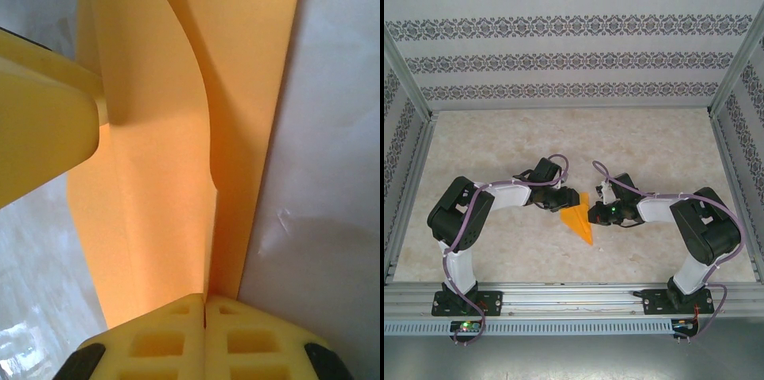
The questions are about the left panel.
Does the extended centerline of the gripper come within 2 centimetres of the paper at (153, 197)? No
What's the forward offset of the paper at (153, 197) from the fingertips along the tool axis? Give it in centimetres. 2.0
